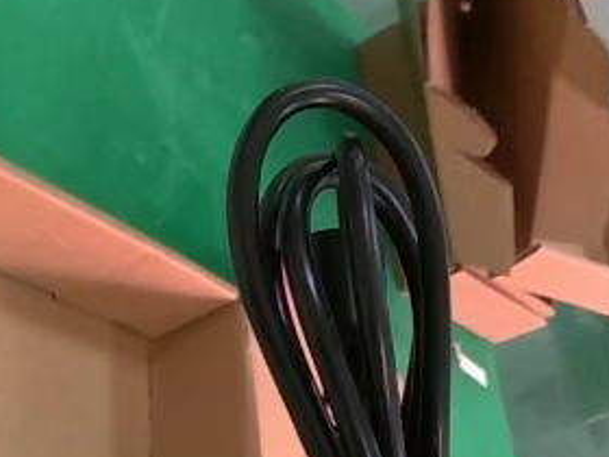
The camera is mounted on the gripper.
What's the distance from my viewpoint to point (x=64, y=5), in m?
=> About 0.438 m.
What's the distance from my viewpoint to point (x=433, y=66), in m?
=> About 0.463 m.
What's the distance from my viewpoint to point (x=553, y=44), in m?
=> About 0.450 m.
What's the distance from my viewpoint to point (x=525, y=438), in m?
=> About 2.749 m.
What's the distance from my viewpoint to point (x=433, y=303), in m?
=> About 0.148 m.
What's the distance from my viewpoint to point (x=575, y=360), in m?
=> About 3.545 m.
